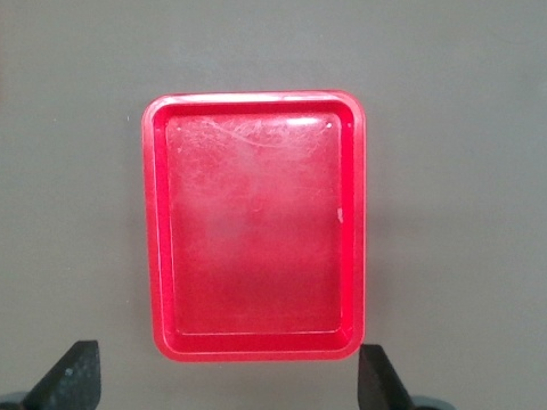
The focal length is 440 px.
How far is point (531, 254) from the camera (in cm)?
56.3
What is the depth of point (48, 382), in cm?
12.1
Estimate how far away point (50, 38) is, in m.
0.54
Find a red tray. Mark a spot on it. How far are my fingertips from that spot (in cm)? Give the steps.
Where the fingertips would meet: pixel (233, 353), depth ≈ 16.4 cm
Red tray: pixel (255, 174), depth ≈ 55.7 cm
Forward = object depth − fingertip depth = 55.7 − 16.4 = 39.3 cm
Right of the fingertips ≈ 0.2 cm
Down from the fingertips ≈ -8.3 cm
Total distance = √(forward² + right² + down²) = √(39.3² + 0.2² + (-8.3)²) = 40.2 cm
